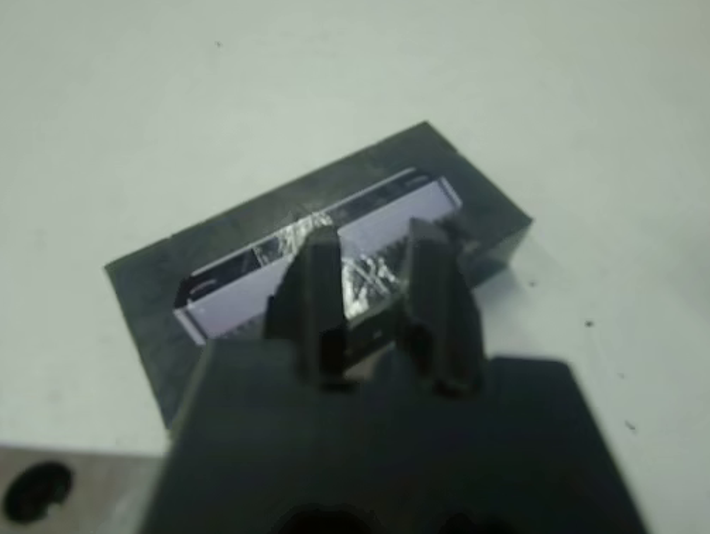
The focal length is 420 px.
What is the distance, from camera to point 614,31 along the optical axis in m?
0.20

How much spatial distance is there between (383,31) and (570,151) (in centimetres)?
10.3

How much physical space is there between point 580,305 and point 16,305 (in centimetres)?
16.9

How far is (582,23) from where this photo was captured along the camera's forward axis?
0.646 ft

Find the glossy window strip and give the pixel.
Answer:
[408, 208]

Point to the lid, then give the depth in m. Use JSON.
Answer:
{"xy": [240, 256], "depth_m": 0.107}

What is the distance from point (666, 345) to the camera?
4.49 inches

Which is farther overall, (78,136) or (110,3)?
(110,3)

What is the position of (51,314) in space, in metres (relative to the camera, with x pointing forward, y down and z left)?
(0.125, 0.014, 0.090)

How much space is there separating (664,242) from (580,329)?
4.6cm

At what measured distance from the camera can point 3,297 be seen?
0.13 metres

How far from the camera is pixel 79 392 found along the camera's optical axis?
0.370 ft

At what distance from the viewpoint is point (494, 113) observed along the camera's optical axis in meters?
0.17

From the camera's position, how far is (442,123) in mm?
163

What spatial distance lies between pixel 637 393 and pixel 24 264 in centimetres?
18.5

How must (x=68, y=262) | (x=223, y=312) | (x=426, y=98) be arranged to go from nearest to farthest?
(x=223, y=312)
(x=68, y=262)
(x=426, y=98)

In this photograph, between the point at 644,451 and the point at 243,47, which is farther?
the point at 243,47

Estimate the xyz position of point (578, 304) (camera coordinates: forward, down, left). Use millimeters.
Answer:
(121, 11, -66)

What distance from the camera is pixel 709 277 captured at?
0.12 metres
